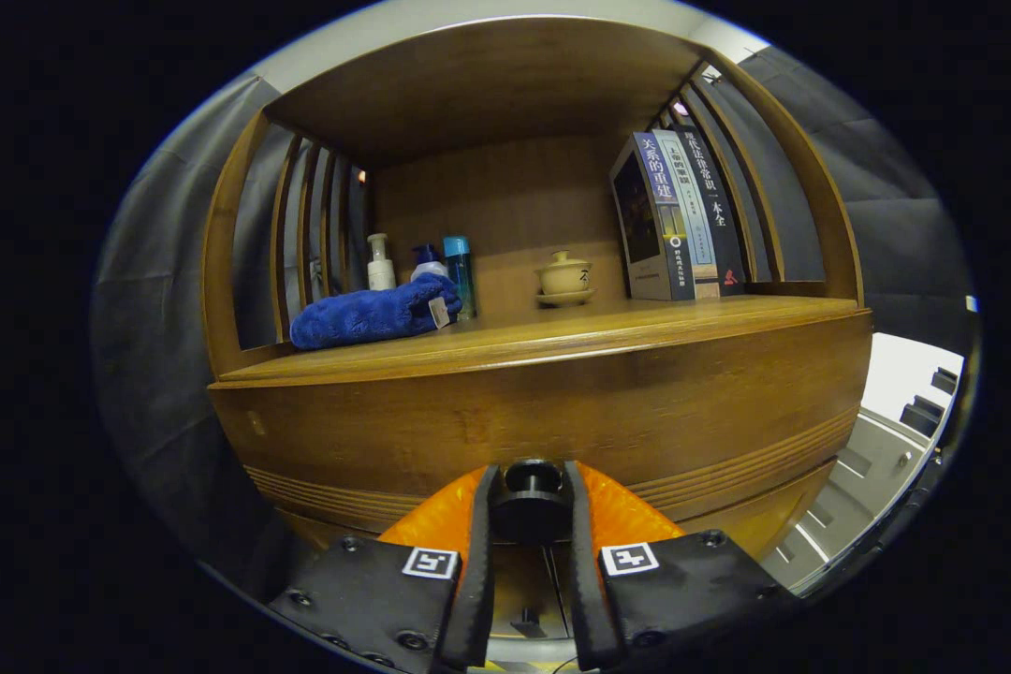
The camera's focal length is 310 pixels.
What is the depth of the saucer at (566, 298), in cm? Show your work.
Physical size ≈ 7.5 cm
Opposite edges: (537, 300), (591, 296)
Apparent size = √((591 − 537)² + (300 − 296)²) = 54 px
Depth = focal length × physical size ÷ apparent size = 310 × 7.5 ÷ 54 = 43.1 cm
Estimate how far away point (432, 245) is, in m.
0.46
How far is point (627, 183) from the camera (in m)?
0.34
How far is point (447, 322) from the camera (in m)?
0.37
